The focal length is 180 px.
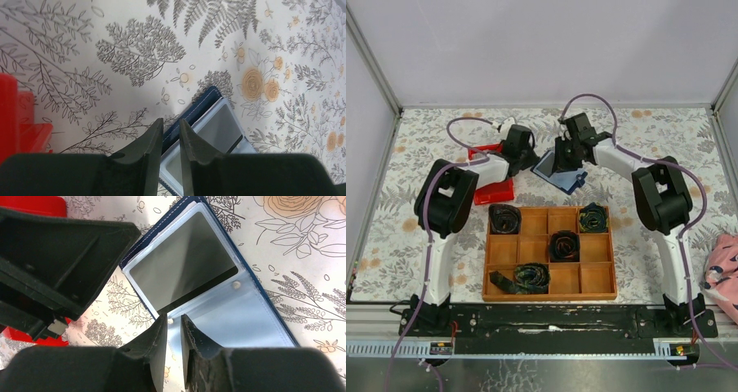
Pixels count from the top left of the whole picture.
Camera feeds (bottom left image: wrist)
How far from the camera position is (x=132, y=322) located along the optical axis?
0.661 ft

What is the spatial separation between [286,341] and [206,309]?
68mm

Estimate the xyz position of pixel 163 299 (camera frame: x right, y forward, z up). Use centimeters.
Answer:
(-1.1, 17.1, -0.3)

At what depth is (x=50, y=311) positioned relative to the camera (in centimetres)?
10.6

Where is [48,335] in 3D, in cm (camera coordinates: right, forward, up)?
(-7.3, 10.1, -2.3)

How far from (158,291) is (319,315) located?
130 millimetres

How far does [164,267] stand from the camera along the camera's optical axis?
16.1 cm

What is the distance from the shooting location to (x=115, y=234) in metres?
0.131

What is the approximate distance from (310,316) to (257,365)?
13.1cm

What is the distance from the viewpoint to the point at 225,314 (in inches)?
6.02

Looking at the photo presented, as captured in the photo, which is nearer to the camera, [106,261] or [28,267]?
[28,267]

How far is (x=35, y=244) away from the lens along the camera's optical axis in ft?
0.334

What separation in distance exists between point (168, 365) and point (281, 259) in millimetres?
152

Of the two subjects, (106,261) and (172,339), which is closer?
(106,261)

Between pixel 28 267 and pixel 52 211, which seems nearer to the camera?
pixel 28 267

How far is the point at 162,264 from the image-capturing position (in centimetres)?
16.1

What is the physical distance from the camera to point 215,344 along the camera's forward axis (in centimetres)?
8.4
